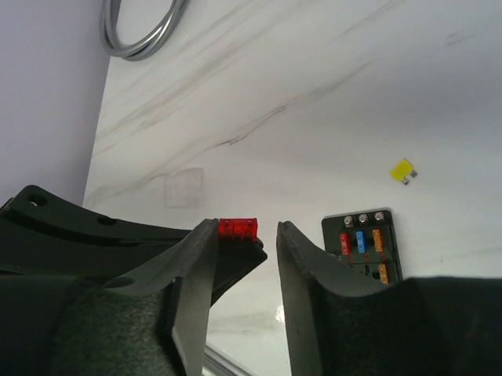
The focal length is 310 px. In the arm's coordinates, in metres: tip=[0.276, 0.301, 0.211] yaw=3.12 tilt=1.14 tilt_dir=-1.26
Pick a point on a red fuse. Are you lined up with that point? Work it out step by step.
Red fuse: pixel (238, 228)
Spot straight below the gripper: (246, 227)
Offset right in the picture: about -0.003 m
Offset up in the picture: about -0.001 m
Picture right, in the arm's axes = (cos(yaw), sin(yaw)) = (cos(3.12), sin(3.12)) = (-1.000, 0.022)
Picture up, in the arm's axes = (-sin(yaw), cos(yaw)) = (-0.022, -1.000)
Move = offset right * picture right + offset up * picture up = -0.003 * (-1.000, 0.022) + (-0.001) * (-0.022, -1.000) = (0.003, 0.001) m
Target = tip + move = (0.276, 0.301) + (0.003, 0.001) = (0.279, 0.302) m
Length of the move = sqrt(0.003^2 + 0.001^2) = 0.003 m
Lined up (within 0.02 m)? 0.003 < 0.02, so yes
